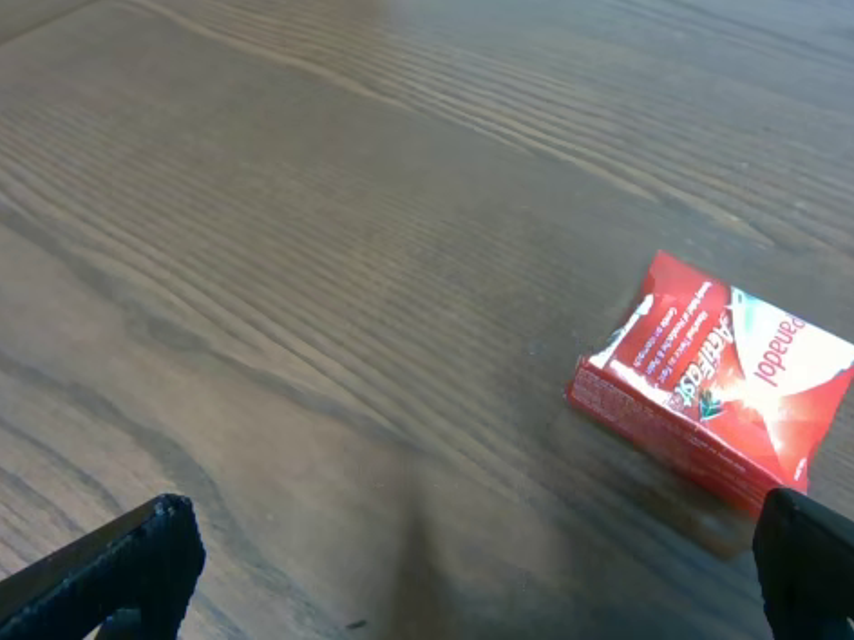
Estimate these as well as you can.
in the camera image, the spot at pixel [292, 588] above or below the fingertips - below
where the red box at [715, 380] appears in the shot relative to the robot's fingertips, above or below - above
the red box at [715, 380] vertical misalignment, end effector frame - 37 millimetres down
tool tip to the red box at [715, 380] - 139 millimetres
